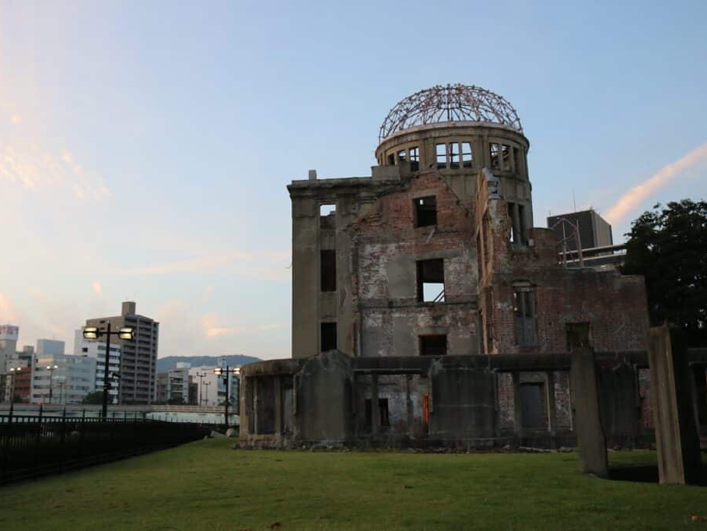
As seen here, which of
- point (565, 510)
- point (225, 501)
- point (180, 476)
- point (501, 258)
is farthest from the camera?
point (501, 258)

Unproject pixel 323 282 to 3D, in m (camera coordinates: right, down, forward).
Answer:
(-1.62, 0.91, 39.16)

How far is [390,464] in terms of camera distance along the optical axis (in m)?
14.5

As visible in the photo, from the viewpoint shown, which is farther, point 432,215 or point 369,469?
point 432,215

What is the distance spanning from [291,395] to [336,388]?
16.0 ft

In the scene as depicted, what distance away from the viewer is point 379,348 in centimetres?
3622

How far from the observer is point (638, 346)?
28.6 metres

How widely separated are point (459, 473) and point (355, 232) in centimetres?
2661

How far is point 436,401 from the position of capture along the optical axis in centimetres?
2033

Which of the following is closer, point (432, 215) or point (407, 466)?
point (407, 466)

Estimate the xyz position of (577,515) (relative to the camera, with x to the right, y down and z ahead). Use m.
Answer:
(2.33, 2.60, 7.50)

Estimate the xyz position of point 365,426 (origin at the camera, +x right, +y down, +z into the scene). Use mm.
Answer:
(351, 4843, 21636)

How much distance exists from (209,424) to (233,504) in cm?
3796

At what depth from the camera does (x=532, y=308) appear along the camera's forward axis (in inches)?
1229

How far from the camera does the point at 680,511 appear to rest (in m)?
7.63

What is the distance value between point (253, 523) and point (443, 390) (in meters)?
13.3

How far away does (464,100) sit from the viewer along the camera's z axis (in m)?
44.4

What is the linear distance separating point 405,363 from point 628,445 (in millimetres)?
6279

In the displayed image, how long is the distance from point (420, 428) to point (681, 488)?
23.3 metres

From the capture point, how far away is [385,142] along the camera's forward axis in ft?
149

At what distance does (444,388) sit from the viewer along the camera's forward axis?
20290 millimetres

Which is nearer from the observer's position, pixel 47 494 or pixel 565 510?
pixel 565 510

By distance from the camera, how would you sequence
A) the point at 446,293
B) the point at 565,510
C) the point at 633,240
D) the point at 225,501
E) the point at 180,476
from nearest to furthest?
1. the point at 565,510
2. the point at 225,501
3. the point at 180,476
4. the point at 446,293
5. the point at 633,240
